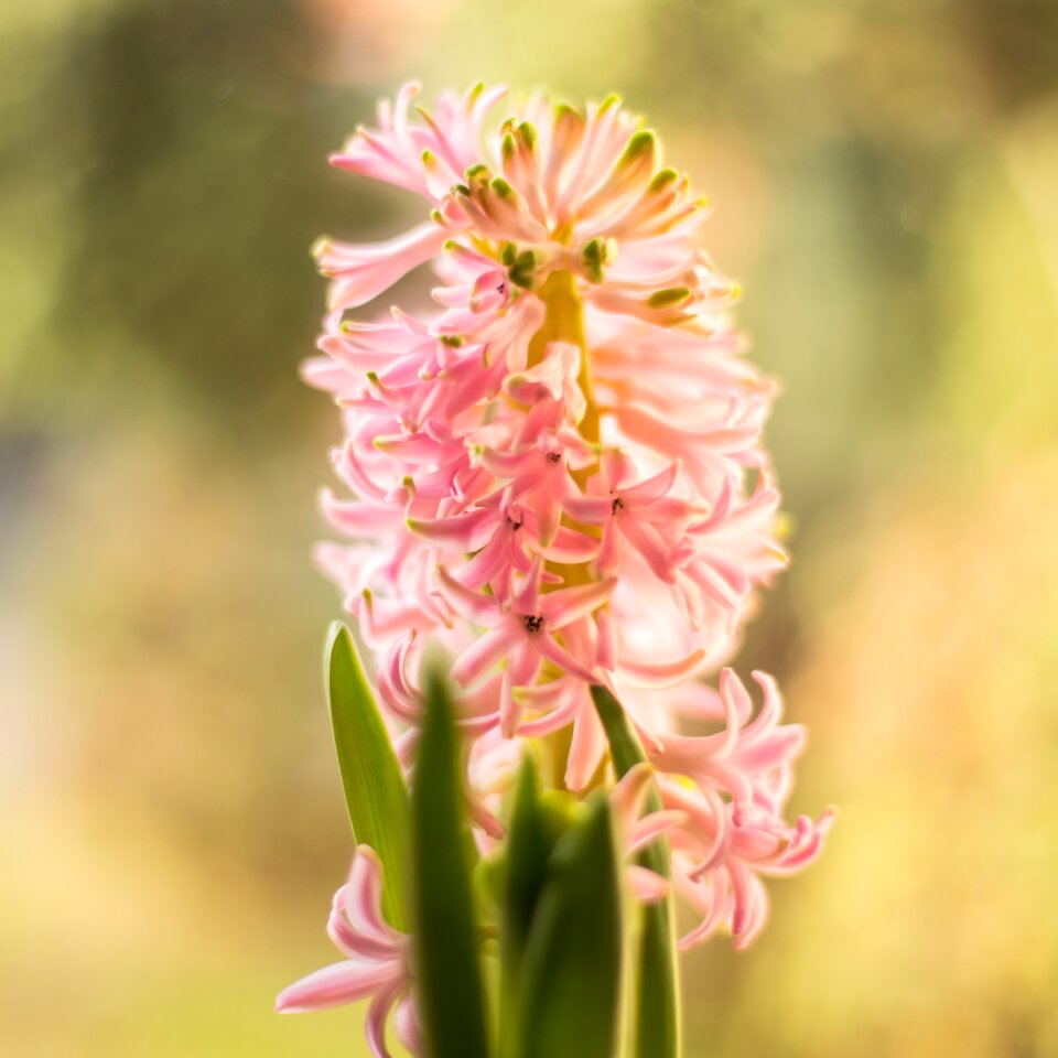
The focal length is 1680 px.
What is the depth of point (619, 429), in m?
0.310
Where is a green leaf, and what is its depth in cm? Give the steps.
Location: (368, 768)
Opposite edges: (335, 623), (406, 929)
Size in the image = √((406 − 335)² + (929 − 623)²) = 314 px
Actual size ≈ 5.3 cm
Distance = focal length × actual size / size in the image = 1680 × 5.3 / 314 = 28.4 cm
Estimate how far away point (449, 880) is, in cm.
24.5
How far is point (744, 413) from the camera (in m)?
0.304
